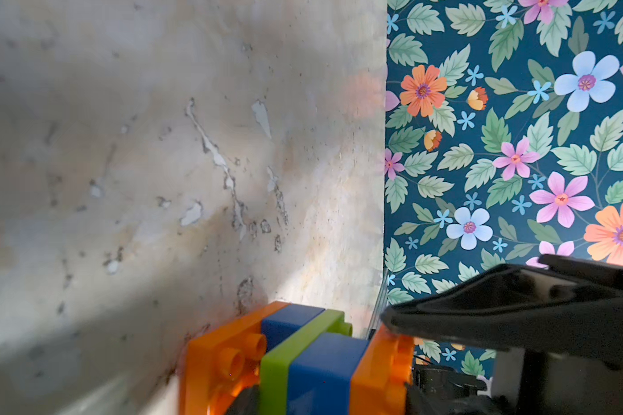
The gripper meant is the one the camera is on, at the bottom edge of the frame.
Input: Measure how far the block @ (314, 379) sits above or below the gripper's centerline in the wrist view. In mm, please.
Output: up 14 mm
